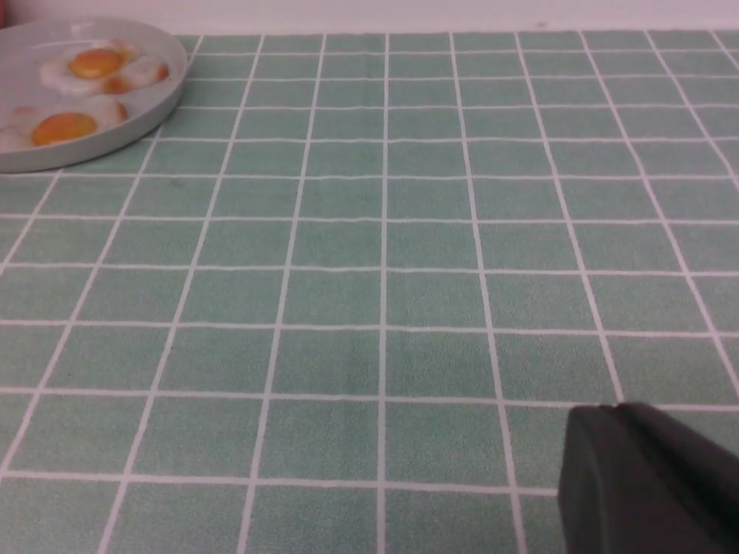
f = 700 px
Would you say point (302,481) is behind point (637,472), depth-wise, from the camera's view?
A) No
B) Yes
B) Yes
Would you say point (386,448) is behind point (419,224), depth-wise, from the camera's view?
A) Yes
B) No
B) No
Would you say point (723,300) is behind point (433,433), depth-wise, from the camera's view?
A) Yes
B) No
A) Yes
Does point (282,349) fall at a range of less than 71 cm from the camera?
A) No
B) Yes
B) Yes
